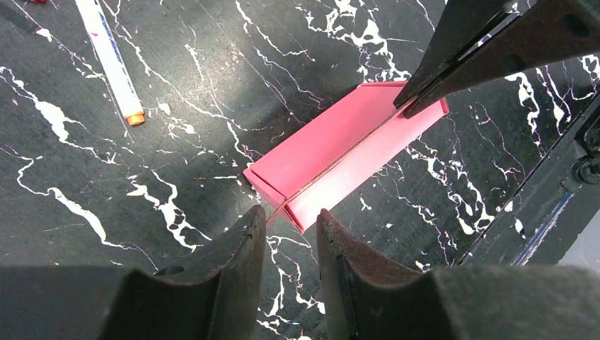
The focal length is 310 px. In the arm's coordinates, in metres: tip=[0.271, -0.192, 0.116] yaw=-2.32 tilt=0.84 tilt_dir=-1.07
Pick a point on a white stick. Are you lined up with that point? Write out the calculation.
White stick: pixel (88, 17)
Where the gripper would land, going straight down: (274, 199)
Offset right in the picture: about -0.103 m
Offset up in the picture: about 0.112 m
Picture right, in the arm's axes = (cos(yaw), sin(yaw)) = (cos(-2.32), sin(-2.32)) = (-0.681, -0.732)
Picture up, in the arm's axes = (-sin(yaw), cos(yaw)) = (0.732, -0.681)
Move = offset right * picture right + offset up * picture up = -0.103 * (-0.681, -0.732) + 0.112 * (0.732, -0.681) = (0.152, -0.001) m
Goal = tip + move = (0.271, -0.192) + (0.152, -0.001) = (0.423, -0.193) m
Length of the move = sqrt(0.152^2 + (-0.001)^2) = 0.152 m
Lined up (within 0.02 m)? 0.152 >= 0.02, so no
